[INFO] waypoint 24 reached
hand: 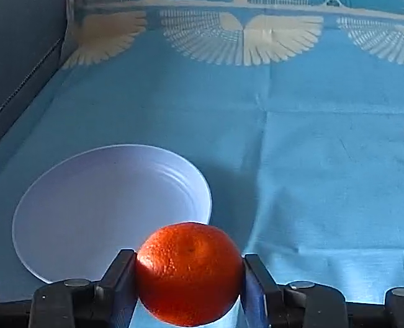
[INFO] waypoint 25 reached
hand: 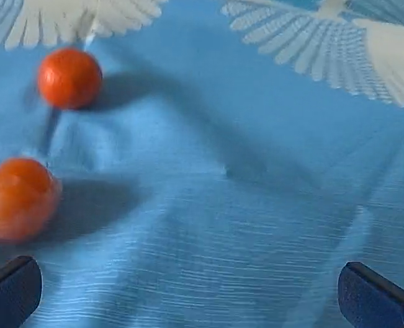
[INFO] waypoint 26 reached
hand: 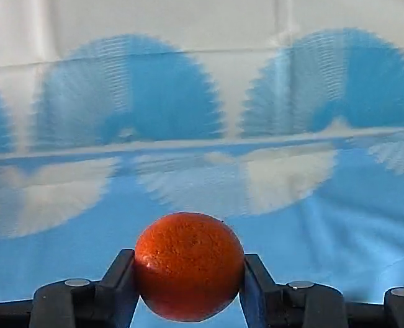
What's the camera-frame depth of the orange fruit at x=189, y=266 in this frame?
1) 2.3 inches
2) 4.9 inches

2

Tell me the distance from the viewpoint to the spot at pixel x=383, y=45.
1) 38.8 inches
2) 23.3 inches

2

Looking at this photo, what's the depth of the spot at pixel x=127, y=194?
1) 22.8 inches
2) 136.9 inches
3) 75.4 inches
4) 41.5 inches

1

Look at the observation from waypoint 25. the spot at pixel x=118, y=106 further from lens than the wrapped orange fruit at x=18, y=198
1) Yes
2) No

1

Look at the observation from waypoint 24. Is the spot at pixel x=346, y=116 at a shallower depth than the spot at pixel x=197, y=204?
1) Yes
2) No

2

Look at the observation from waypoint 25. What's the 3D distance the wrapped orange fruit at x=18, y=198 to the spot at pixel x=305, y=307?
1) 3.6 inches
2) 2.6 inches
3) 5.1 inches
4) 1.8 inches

3

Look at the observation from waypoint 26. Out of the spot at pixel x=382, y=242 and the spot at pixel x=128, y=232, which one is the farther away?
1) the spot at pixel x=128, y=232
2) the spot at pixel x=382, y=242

1

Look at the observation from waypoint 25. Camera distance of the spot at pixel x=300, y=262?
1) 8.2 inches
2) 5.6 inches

1

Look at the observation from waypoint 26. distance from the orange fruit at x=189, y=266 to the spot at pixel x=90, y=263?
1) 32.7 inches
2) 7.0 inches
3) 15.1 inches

3

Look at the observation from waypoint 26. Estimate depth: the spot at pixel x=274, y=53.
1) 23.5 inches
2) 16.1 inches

1

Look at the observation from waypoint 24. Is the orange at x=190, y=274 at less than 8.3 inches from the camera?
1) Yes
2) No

1

